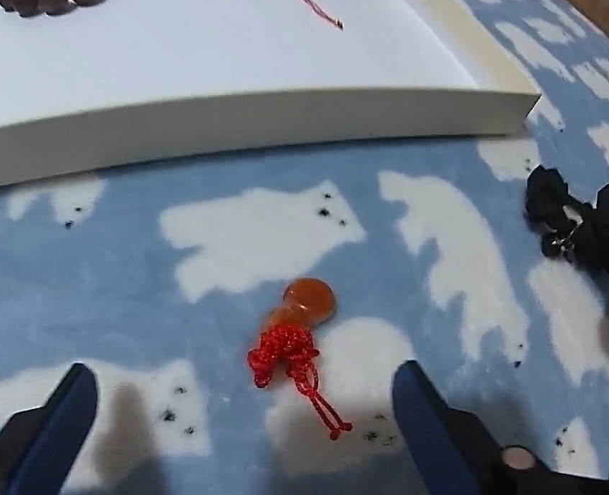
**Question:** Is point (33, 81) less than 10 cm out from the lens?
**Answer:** no

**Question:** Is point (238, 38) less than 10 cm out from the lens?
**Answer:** no

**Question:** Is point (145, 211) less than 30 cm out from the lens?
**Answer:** yes

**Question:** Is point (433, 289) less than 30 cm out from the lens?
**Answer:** yes

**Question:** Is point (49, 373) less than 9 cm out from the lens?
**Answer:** no

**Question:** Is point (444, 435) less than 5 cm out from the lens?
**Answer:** no

